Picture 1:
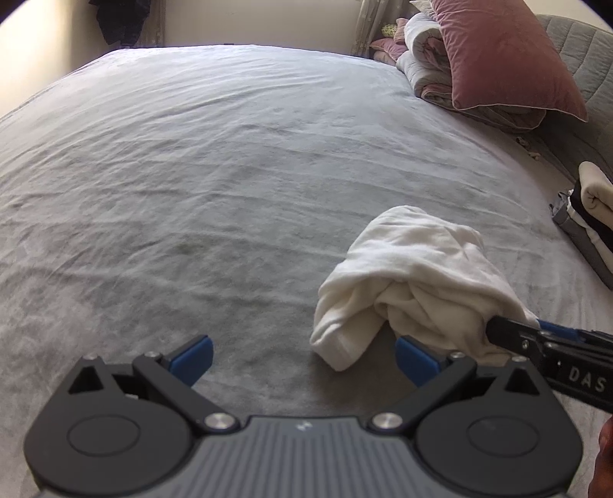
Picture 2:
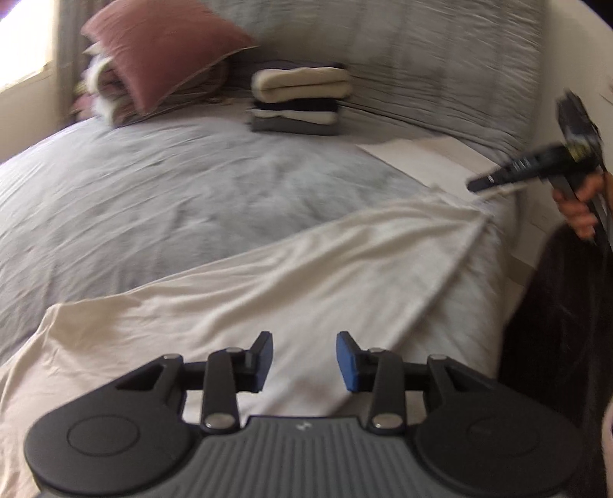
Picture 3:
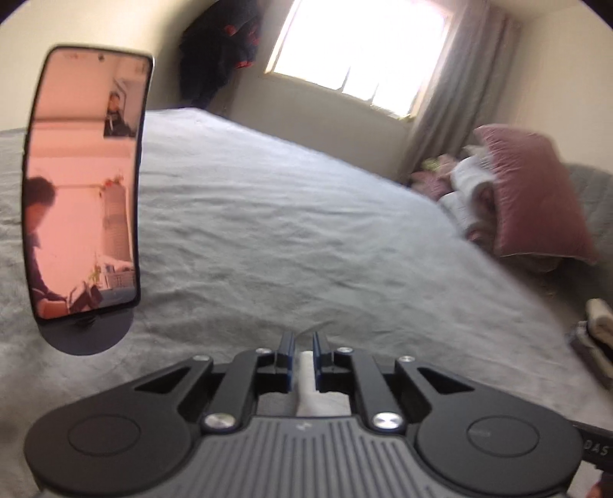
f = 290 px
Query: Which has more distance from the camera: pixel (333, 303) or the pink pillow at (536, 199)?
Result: the pink pillow at (536, 199)
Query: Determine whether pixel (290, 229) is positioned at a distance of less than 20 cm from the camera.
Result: nope
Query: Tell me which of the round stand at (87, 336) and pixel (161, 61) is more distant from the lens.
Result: pixel (161, 61)
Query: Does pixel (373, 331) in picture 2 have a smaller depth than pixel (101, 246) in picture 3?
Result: nope
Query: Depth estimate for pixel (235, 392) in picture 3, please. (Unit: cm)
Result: 7.3 cm
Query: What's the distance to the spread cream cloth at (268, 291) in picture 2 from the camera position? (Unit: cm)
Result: 22.1 cm
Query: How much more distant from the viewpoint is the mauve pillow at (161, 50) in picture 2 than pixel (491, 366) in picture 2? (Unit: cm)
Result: 38.7 cm
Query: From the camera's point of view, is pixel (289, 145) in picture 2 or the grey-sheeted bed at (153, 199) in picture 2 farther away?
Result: pixel (289, 145) in picture 2
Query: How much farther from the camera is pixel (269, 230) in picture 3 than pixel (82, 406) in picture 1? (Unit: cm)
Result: 32.2 cm
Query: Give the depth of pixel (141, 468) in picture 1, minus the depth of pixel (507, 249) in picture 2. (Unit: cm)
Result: -27.6 cm
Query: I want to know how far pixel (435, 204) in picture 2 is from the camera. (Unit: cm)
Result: 33.9 cm
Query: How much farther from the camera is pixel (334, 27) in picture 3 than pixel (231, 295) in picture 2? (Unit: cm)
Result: 166.2 cm
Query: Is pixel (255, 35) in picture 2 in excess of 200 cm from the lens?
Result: nope
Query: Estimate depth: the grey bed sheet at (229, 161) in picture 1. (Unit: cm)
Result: 31.0 cm
